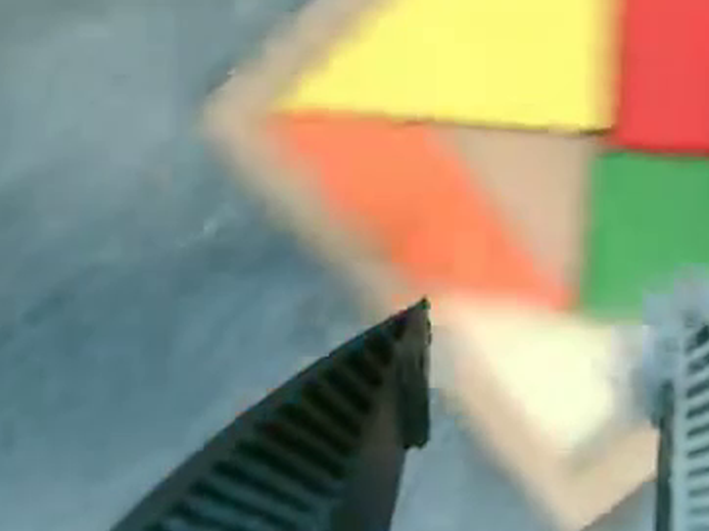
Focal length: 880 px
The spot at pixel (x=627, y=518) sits 194 millimeters from the camera.
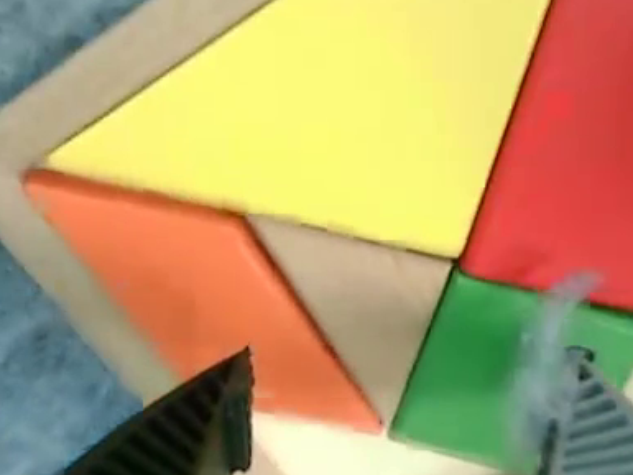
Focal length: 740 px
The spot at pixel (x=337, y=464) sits 149 millimeters from the camera.
